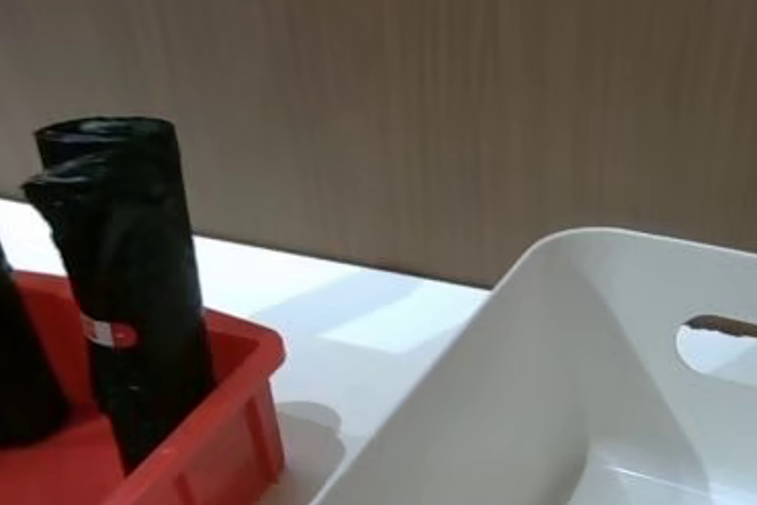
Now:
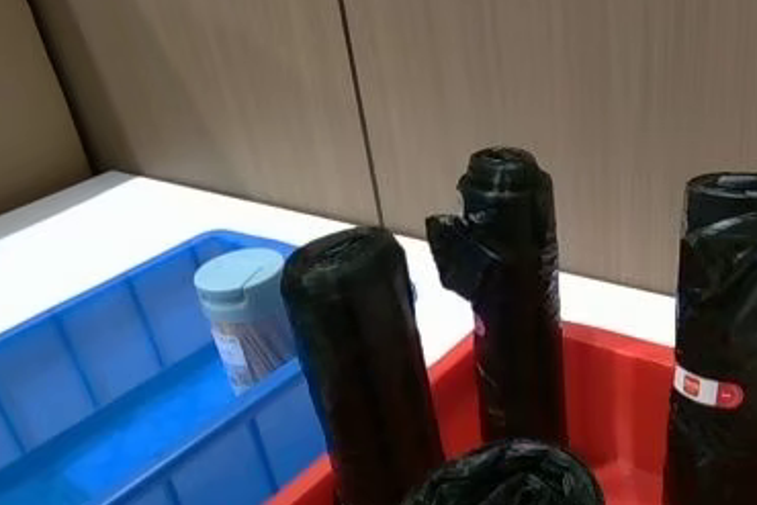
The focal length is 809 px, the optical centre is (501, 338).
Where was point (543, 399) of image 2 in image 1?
[6, 353]
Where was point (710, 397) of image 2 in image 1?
[108, 338]
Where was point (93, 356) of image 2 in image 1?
out of view
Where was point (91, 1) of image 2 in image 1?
out of view
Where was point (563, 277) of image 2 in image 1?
hidden
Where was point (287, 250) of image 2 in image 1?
out of view
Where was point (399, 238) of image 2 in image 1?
out of view
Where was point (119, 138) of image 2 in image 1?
out of view
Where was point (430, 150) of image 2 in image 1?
out of view
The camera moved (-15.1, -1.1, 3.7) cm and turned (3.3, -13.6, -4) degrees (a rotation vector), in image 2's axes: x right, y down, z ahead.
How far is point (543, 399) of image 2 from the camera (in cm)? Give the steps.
In image 1: (6, 353)
Lens distortion: small
Without the rotation = (6, 353) rotated by (-3.3, 13.6, 4) degrees = (238, 371)
Shift in x = 238 - 543 = -305 px
Pixels from centre = 238 - 501 = -263 px
Depth = (focal length · move right - pixels from centre · move ahead) / shift = (809 · (-15.1) - (-263) · 3.7) / (-305) = (-12215.9 - (-973.1)) / (-305) = -11242.8 / (-305) = 36.9 cm
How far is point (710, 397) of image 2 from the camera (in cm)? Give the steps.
In image 1: (108, 338)
Lens distortion: small
Without the rotation = (108, 338) rotated by (-3.3, 13.6, 4) degrees = (323, 364)
Shift in x = 323 - 710 = -387 px
Pixels from centre = 323 - 501 = -178 px
Depth = (focal length · move right - pixels from centre · move ahead) / shift = (809 · (-15.1) - (-178) · 3.7) / (-387) = (-12215.9 - (-658.6)) / (-387) = -11557.3 / (-387) = 29.9 cm
